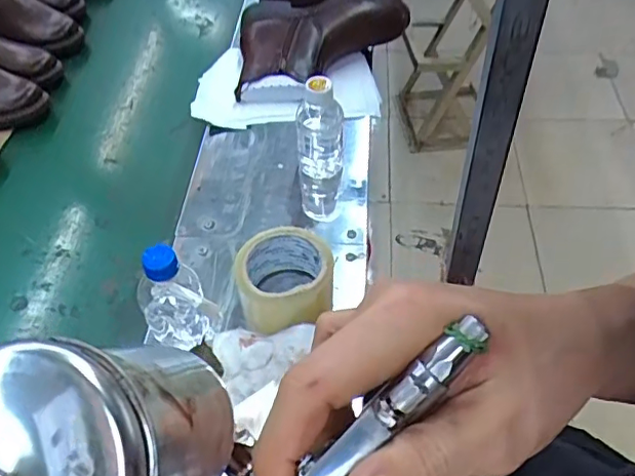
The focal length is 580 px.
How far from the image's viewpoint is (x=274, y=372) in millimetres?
570

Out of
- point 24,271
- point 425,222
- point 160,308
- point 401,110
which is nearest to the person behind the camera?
point 160,308

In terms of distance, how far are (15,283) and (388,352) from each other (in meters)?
0.655

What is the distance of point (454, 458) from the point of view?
17.9cm

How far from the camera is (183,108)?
91.6 centimetres

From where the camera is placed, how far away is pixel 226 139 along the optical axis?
842 millimetres

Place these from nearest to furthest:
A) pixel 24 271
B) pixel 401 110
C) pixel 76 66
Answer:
pixel 24 271 → pixel 76 66 → pixel 401 110

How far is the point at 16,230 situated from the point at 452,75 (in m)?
2.016

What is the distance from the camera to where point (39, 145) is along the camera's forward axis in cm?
94.8

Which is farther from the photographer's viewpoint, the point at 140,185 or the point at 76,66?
the point at 76,66

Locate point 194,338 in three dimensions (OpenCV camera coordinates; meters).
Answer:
(-0.128, 0.104, 0.601)

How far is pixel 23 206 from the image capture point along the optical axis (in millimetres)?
816

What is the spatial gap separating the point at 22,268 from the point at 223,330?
0.296 meters

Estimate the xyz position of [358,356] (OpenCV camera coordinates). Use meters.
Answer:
(0.013, 0.039, 0.189)

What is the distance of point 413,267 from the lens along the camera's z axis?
1726 mm

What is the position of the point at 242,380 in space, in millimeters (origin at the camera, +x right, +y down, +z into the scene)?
(-73, 139, 566)

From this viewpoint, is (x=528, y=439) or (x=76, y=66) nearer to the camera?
(x=528, y=439)

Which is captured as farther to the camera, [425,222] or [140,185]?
[425,222]

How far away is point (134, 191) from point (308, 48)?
36.8 cm

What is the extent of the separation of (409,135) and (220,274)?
1.753 m

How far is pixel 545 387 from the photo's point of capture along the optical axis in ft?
0.632

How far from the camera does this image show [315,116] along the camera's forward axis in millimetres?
736

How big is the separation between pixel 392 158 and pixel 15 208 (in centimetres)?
134.0
